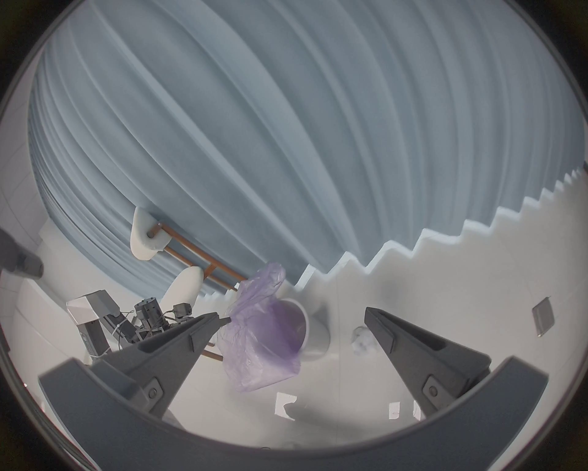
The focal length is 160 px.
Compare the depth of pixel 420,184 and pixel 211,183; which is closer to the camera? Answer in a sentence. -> Depth-wise, of pixel 420,184 and pixel 211,183, the nearer is pixel 420,184.
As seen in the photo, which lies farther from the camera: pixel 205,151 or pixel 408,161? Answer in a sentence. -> As for pixel 205,151 and pixel 408,161, the farther away is pixel 205,151.
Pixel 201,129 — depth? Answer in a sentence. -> Pixel 201,129 lies at roughly 11.9 inches from the camera.
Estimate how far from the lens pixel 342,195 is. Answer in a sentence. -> The z-distance from the camera to pixel 342,195 is 16.5 inches.
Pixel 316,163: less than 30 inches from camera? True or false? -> True
